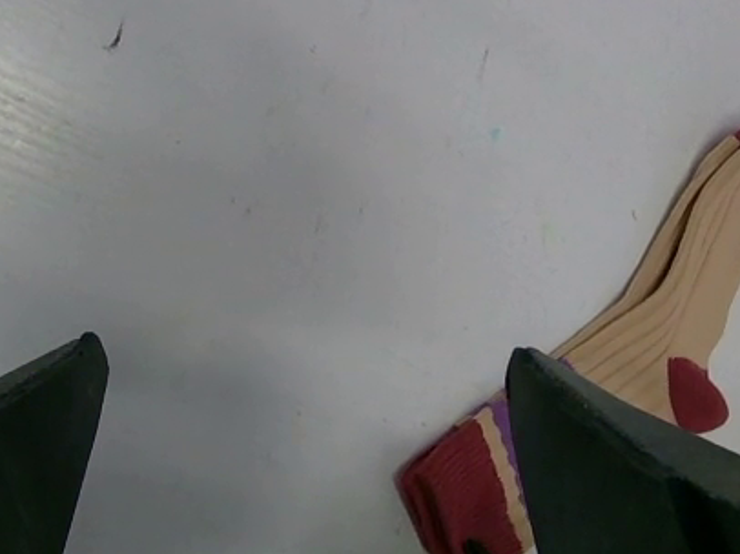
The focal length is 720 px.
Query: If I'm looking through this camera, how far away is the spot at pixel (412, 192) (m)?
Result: About 0.317 m
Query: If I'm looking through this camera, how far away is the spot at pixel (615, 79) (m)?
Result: About 0.374 m
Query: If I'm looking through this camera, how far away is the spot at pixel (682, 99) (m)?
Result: About 0.401 m
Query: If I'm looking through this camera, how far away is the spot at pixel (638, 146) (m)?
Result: About 0.387 m
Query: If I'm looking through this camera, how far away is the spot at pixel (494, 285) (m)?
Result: About 0.346 m
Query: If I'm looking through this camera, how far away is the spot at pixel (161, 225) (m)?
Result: About 0.263 m
